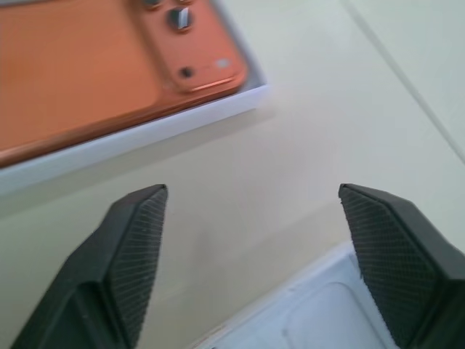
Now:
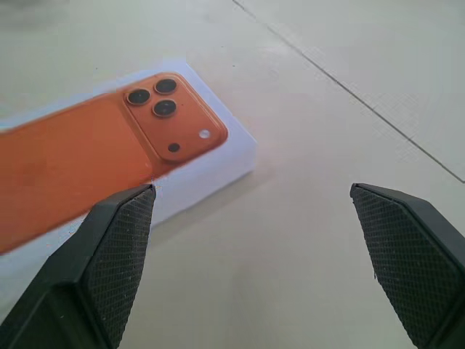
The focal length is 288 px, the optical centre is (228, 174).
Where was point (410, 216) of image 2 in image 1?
on the gripper
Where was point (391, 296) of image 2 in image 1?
on the gripper
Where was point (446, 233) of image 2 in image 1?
on the gripper
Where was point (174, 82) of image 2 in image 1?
out of view
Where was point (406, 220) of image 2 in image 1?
on the gripper
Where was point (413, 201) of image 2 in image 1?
on the gripper
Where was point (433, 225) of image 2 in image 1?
on the gripper
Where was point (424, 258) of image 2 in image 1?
on the gripper
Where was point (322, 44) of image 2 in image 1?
out of view
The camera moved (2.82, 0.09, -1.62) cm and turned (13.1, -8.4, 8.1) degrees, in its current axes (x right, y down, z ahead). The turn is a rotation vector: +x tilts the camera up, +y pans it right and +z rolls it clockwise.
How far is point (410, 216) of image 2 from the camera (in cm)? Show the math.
Match in image 1: it moves with the camera, so can't triangulate
Estimated depth: about 7.2 cm
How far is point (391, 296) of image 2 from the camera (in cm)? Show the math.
Match in image 1: it moves with the camera, so can't triangulate
Estimated depth: about 7.8 cm
